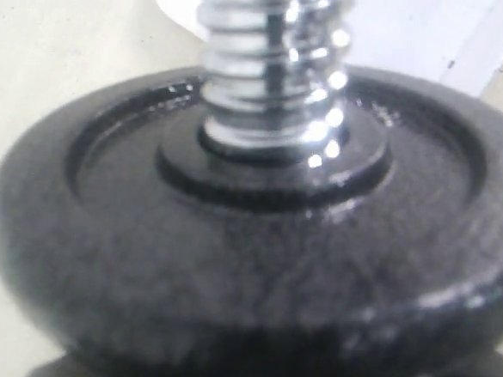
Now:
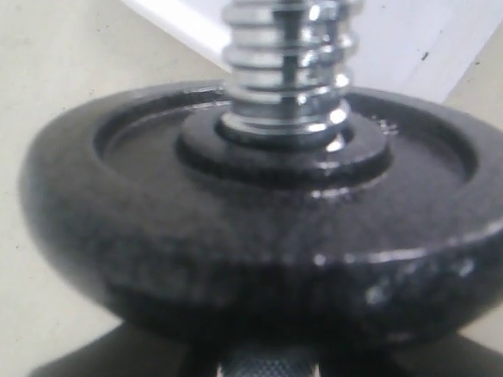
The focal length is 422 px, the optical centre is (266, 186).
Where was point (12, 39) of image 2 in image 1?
[62, 49]
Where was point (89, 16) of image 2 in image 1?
[134, 28]
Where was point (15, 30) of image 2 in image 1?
[65, 40]
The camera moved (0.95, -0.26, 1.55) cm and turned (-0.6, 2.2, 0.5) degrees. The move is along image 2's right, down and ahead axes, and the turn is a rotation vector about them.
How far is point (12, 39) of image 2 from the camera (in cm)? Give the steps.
In image 1: (62, 49)
Lens distortion: small
Corrected for the turn = (62, 49) rotated by (0.6, -2.2, -0.5) degrees = (40, 43)
Parallax in x = 40 - 12 = 28 px
Pixels from centre = 40 - 266 = -226 px
Depth = (focal length * move right - pixels from centre * move ahead) / parallax = (422 * 0.95 - (-226) * 1.55) / 28 = (400.9 - (-350.3)) / 28 = 751.2 / 28 = 26.8 cm
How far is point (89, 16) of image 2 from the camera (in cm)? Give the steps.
In image 1: (134, 28)
Lens distortion: small
Corrected for the turn = (134, 28) rotated by (0.6, -2.2, -0.5) degrees = (114, 22)
Parallax in x = 114 - 89 = 25 px
Pixels from centre = 114 - 266 = -152 px
Depth = (focal length * move right - pixels from centre * move ahead) / parallax = (422 * 0.95 - (-152) * 1.55) / 25 = (400.9 - (-235.6)) / 25 = 636.5 / 25 = 25.5 cm
